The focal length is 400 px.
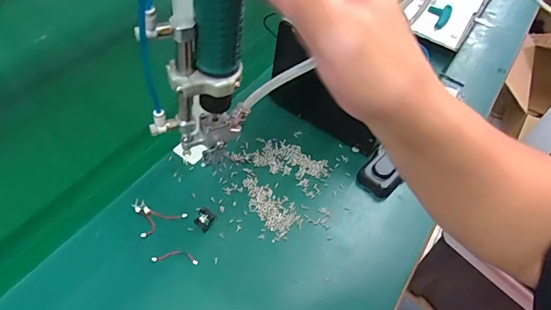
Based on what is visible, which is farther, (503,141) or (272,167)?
(272,167)

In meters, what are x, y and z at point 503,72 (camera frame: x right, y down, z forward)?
(0.421, -0.152, 0.738)

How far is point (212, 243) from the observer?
475 mm

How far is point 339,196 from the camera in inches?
21.07

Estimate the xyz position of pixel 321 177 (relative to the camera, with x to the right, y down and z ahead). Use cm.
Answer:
(6.4, 3.1, 55.1)

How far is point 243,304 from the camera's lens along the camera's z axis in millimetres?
462

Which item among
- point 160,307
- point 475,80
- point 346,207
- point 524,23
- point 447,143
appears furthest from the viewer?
point 524,23

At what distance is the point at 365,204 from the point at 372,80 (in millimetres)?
351

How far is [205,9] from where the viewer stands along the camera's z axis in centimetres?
25.9

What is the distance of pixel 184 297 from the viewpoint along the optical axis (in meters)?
0.442

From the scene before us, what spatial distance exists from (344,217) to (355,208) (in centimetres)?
2.3

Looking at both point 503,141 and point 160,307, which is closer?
point 503,141

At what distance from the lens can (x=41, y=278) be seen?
436 mm

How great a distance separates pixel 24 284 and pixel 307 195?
1.115ft

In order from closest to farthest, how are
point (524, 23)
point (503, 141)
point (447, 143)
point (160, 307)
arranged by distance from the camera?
point (447, 143) < point (503, 141) < point (160, 307) < point (524, 23)

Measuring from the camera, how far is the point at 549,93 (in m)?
1.624

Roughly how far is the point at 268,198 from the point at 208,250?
0.342ft

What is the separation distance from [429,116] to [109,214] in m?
0.393

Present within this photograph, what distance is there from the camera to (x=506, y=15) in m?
0.853

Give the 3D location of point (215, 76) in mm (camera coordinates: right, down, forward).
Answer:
(-45, -58, 295)

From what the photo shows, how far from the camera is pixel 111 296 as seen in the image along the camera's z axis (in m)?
0.434

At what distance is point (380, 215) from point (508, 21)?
58.8 cm

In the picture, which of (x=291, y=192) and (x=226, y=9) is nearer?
(x=226, y=9)
